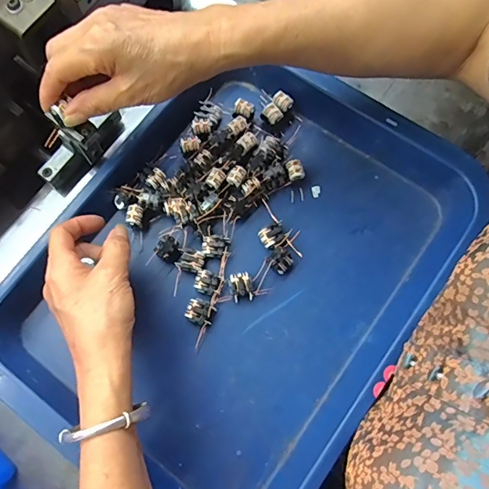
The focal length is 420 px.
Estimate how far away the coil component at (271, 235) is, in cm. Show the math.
Edge pixels: (260, 242), (284, 231)
True span: about 2.4 cm
Apparent span = sqrt((284 - 260)^2 + (242 - 231)^2) = 26 px
Depth = focal length * true span / apparent span = 420 * 2.4 / 26 = 38.8 cm
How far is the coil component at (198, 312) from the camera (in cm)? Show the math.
Edge pixels: (186, 307), (213, 318)
True span: about 2.5 cm
Apparent span = sqrt((213 - 186)^2 + (318 - 307)^2) = 29 px
Depth = focal length * true span / apparent span = 420 * 2.5 / 29 = 36.2 cm
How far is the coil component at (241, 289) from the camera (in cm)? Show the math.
Edge pixels: (243, 272), (250, 301)
True span: about 2.6 cm
Apparent span = sqrt((250 - 243)^2 + (301 - 272)^2) = 30 px
Depth = focal length * true span / apparent span = 420 * 2.6 / 30 = 36.4 cm
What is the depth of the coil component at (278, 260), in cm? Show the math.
Edge pixels: (280, 246), (280, 275)
True span: about 2.5 cm
Apparent span = 275 - 246 = 29 px
Depth = focal length * true span / apparent span = 420 * 2.5 / 29 = 36.2 cm
